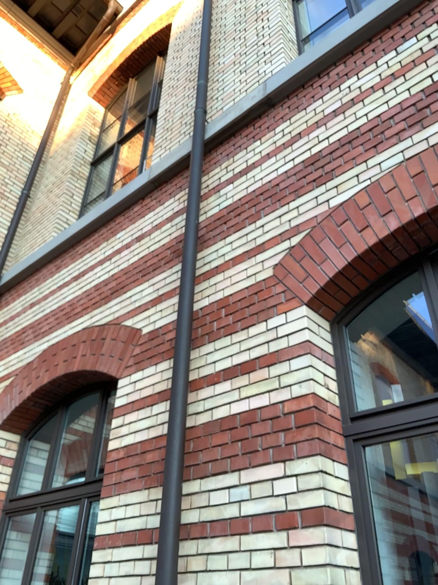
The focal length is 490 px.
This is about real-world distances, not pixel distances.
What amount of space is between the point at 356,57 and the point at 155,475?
115 inches

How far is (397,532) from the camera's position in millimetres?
2105

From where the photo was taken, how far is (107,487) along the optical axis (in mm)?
2982

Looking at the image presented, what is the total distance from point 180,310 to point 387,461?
1.51 metres

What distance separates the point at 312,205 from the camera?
2865mm

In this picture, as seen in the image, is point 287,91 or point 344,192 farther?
point 287,91

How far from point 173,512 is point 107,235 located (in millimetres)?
2815

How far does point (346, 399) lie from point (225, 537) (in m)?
0.86

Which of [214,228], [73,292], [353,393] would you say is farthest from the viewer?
[73,292]

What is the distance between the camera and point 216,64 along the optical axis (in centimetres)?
448

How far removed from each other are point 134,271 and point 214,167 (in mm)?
1044

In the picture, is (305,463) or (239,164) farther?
(239,164)

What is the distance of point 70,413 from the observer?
4680mm

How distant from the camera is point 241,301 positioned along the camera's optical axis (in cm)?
292

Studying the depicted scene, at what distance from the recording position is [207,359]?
2.90 m

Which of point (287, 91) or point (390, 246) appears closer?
point (390, 246)

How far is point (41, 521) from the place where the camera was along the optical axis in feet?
14.0

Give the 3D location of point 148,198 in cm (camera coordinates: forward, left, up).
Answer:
(435, 62, 78)

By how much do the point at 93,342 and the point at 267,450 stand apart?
203 cm

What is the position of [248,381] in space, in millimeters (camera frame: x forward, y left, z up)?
(2584, -162, -501)

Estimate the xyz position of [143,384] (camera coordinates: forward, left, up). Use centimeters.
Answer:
(319, 49, -63)

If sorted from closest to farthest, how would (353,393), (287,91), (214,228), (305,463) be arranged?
(305,463) → (353,393) → (214,228) → (287,91)

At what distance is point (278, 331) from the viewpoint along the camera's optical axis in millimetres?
2600
